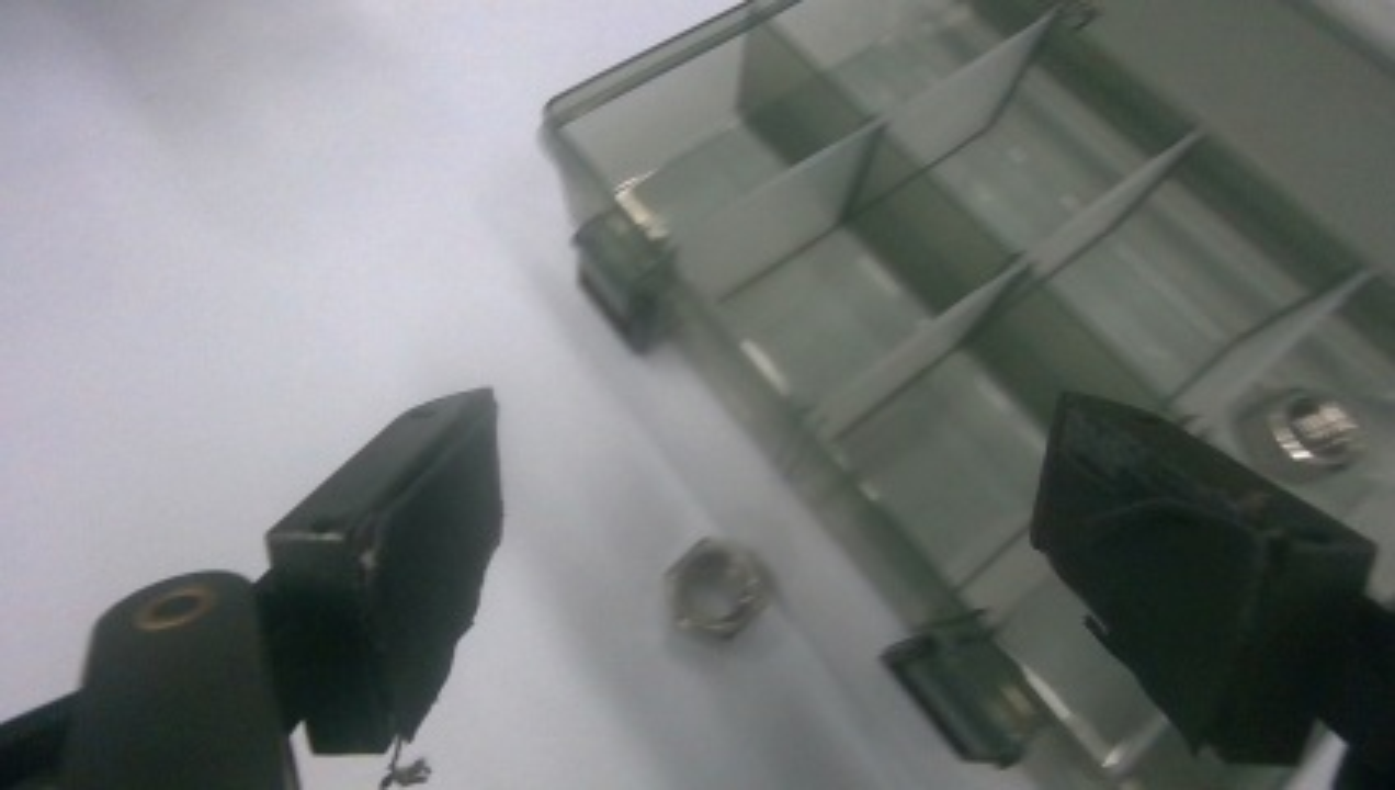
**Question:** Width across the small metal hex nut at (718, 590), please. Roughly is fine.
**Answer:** 25 millimeters.

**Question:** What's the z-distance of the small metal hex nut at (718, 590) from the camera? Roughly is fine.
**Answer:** 165 millimeters.

